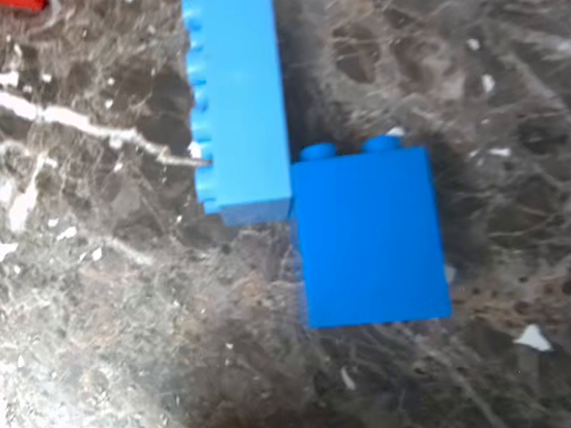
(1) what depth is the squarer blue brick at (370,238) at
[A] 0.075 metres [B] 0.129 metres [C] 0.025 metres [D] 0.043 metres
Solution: B
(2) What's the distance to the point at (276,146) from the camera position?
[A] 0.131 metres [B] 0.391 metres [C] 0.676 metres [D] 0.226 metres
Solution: A
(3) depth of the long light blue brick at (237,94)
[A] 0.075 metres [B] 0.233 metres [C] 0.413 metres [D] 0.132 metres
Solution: D
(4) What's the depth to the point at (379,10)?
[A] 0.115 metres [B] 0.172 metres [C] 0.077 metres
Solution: B
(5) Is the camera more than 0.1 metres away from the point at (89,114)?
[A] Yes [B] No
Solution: A
